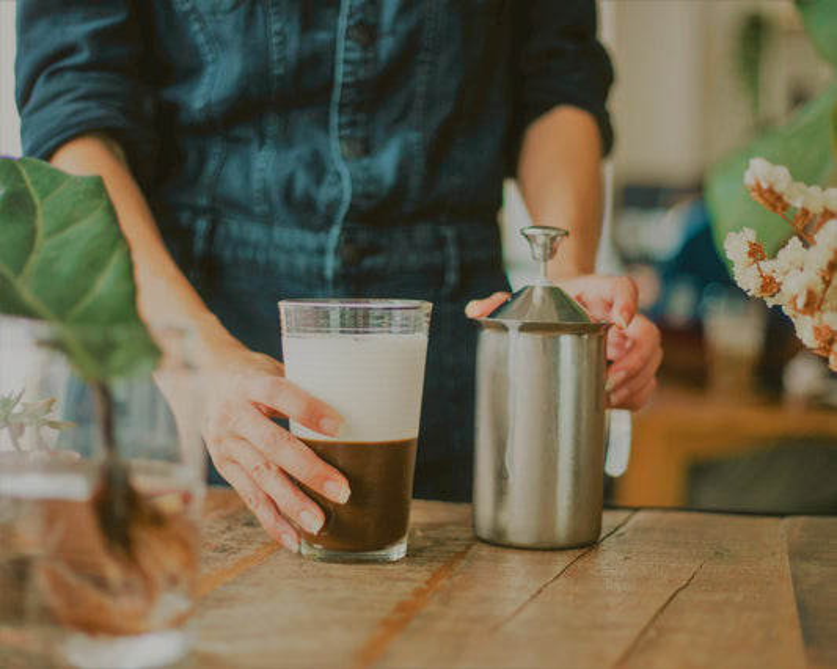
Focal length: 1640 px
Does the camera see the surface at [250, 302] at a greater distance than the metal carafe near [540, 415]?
Yep.

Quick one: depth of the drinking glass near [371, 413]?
0.922 metres.

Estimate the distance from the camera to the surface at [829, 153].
0.837 metres.

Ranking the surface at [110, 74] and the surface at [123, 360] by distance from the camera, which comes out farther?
The surface at [110, 74].

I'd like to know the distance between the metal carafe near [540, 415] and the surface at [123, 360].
0.312 metres.

